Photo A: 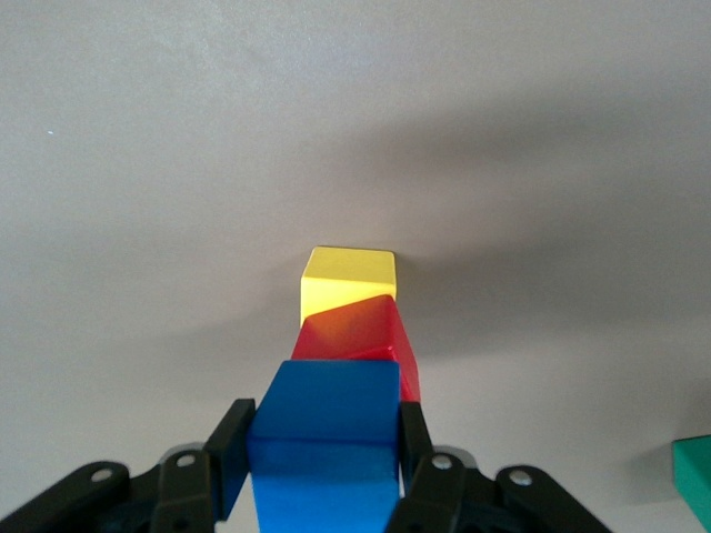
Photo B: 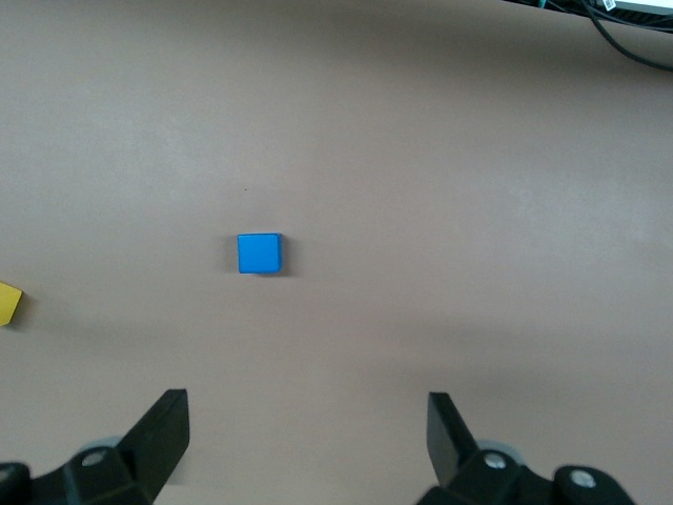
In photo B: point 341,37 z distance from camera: 53.9 centimeters
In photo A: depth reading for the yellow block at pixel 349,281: 21.9 centimeters
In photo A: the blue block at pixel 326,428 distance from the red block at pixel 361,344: 5.0 centimeters
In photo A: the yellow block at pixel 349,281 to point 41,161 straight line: 19.7 centimeters
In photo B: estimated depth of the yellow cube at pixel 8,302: 53.1 centimeters
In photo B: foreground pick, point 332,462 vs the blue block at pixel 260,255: The blue block at pixel 260,255
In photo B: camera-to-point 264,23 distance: 53.4 centimeters
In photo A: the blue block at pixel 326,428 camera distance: 13.9 centimeters
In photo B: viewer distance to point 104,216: 54.5 centimeters
